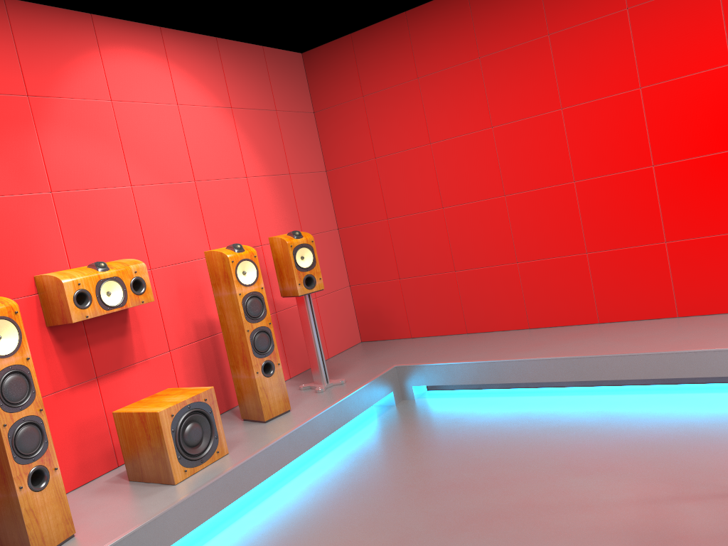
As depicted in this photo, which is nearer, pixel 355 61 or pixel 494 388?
pixel 494 388

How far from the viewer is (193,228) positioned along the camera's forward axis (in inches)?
159

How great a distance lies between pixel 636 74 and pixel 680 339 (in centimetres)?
169

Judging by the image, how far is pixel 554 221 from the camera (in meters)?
4.43

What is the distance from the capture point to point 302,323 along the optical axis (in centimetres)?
421

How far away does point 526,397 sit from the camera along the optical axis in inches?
155

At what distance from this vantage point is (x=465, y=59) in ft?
14.9

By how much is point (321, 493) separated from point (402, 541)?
0.72 m

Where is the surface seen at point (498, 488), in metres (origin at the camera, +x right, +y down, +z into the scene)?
(0.60, 0.96, 2.81)

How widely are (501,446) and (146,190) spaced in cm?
250

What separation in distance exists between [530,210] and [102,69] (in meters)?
2.92

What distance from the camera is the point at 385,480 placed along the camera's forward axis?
10.3ft

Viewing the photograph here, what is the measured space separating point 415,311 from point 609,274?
5.06 ft

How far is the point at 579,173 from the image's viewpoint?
4285 mm

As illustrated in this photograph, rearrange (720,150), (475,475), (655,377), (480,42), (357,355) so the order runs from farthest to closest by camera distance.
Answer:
(357,355)
(480,42)
(720,150)
(655,377)
(475,475)

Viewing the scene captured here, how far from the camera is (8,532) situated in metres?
2.45

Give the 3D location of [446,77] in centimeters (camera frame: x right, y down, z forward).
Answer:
(61, -144, 465)

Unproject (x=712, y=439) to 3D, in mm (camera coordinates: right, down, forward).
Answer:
(1581, 753, 2858)

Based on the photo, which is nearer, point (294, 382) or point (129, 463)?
point (129, 463)

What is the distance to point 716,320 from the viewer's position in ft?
12.6

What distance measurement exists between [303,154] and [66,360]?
8.46 feet

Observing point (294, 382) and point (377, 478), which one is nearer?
point (377, 478)

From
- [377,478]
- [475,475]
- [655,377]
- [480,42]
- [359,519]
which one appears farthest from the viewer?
[480,42]
